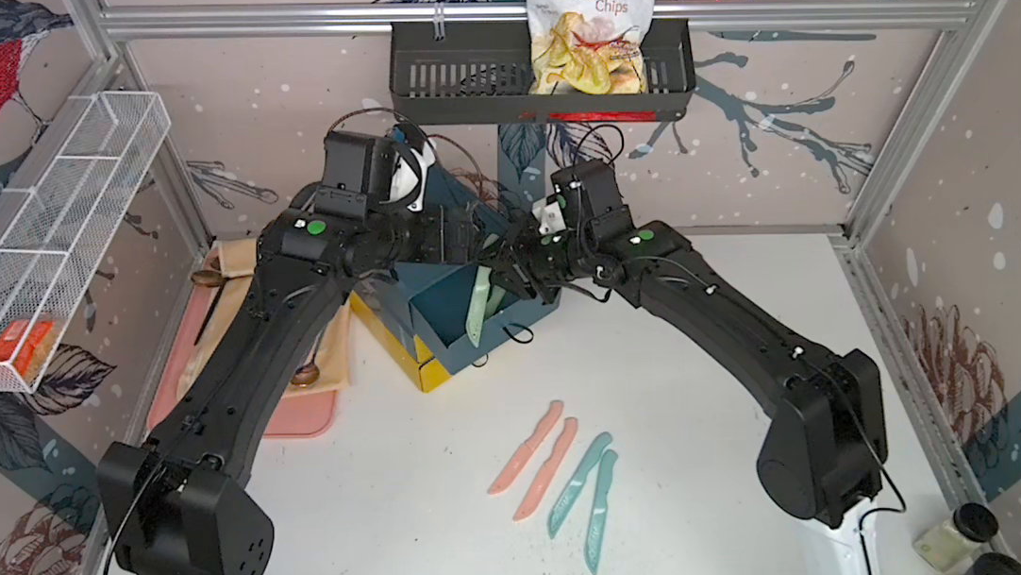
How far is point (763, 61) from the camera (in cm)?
106.0
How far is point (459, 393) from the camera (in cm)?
101.8
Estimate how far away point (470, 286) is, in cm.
85.7
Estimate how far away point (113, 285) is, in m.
1.010
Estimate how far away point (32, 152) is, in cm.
82.9
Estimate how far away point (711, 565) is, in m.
0.861
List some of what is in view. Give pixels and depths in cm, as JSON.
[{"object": "orange item in shelf", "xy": [30, 356], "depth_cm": 66.8}]
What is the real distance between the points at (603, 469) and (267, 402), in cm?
55.6
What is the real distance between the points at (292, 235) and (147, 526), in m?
0.243
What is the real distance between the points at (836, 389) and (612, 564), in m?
0.405
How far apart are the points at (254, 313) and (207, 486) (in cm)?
13.6
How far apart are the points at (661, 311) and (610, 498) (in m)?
0.368
